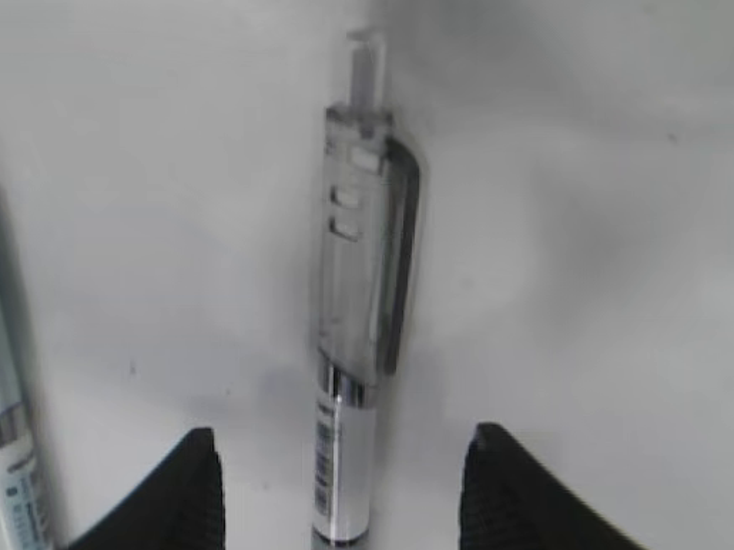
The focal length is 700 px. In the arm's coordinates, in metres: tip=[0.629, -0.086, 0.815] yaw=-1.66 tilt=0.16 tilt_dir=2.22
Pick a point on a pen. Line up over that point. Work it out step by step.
Pen: at (355, 413)
Spot straight below the gripper: (343, 407)
Gap right in the picture ≈ 0.002 m
Gap up in the picture ≈ -0.002 m
Picture right, in the arm's axes = (cos(yaw), sin(yaw)) = (cos(-1.66), sin(-1.66)) = (-0.089, -0.996)
Picture up, in the arm's axes = (-sin(yaw), cos(yaw)) = (0.996, -0.089)
Move = gap right × picture right + gap up × picture up = 0.002 × (-0.089, -0.996) + (-0.002) × (0.996, -0.089) = (-0.002, -0.002) m
Target = tip + move = (0.629, -0.086) + (-0.002, -0.002) = (0.627, -0.088) m
Distance to move = √((-0.002)² + (-0.002)²) = 0.003 m
Already lined up (within 0.02 m)? 0.003 < 0.02, so yes
